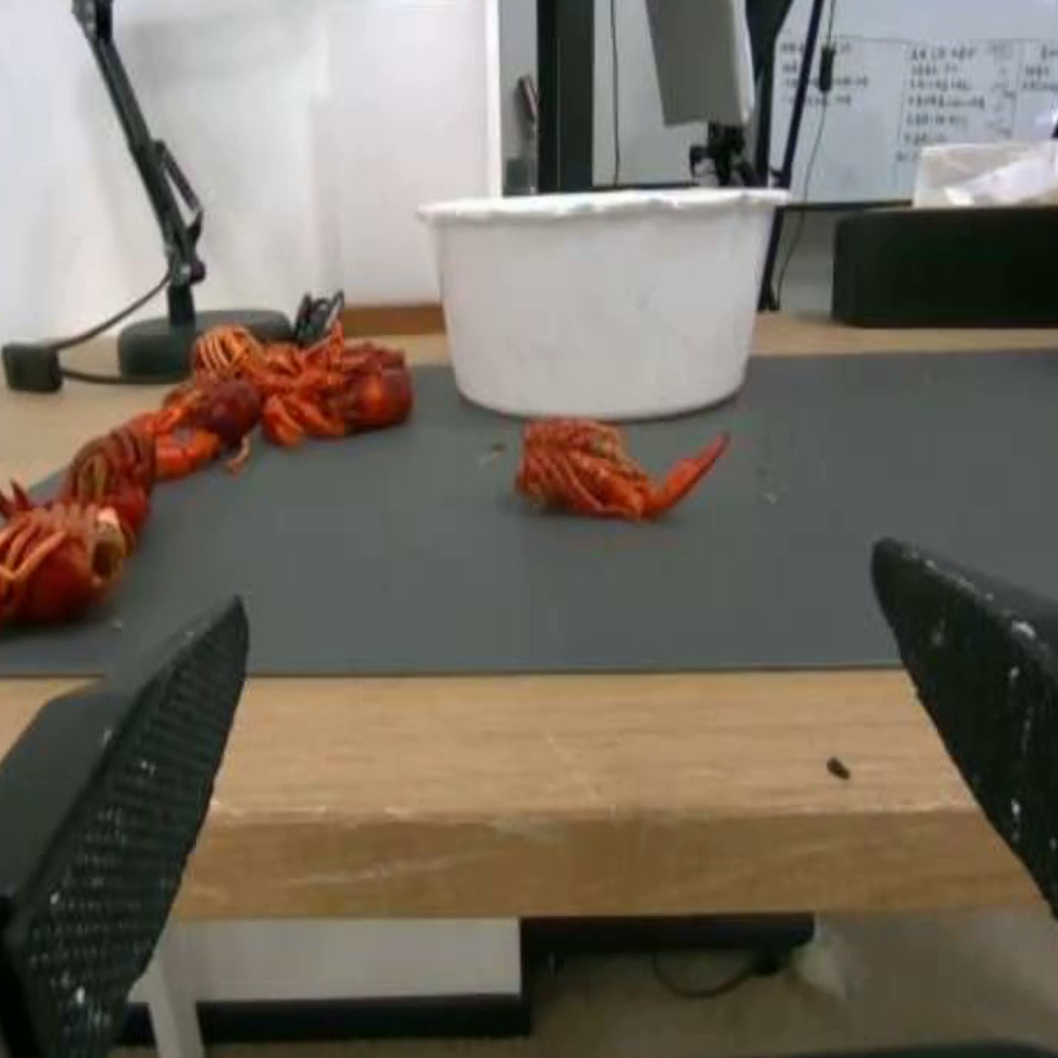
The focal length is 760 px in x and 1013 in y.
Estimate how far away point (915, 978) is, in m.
1.059
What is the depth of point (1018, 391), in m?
0.456
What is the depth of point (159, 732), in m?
0.091
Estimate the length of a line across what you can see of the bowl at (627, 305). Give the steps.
Actual size ≈ 17.9 cm
Opposite edges: (444, 314), (757, 299)
Apparent size = √((757 − 444)² + (314 − 299)²) = 313 px
